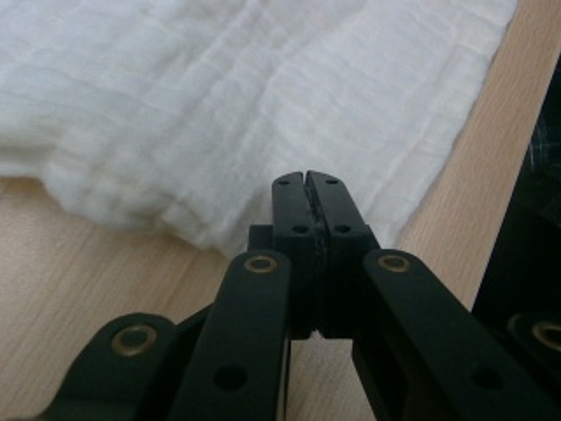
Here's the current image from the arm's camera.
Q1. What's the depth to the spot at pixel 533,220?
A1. The spot at pixel 533,220 sits about 203 mm away.

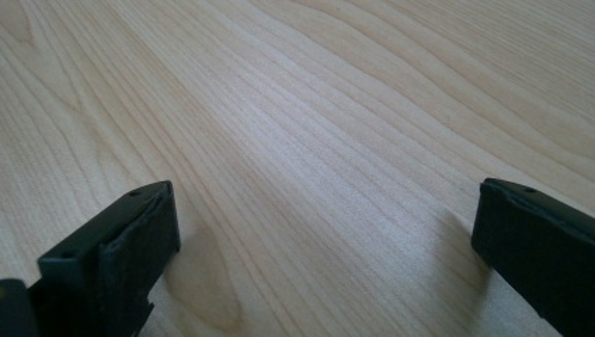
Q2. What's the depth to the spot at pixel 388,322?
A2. The spot at pixel 388,322 sits about 85 mm away.

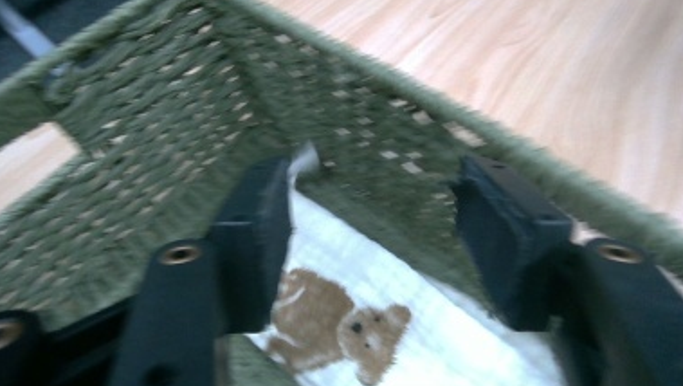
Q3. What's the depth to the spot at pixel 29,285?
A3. The spot at pixel 29,285 sits about 198 mm away.

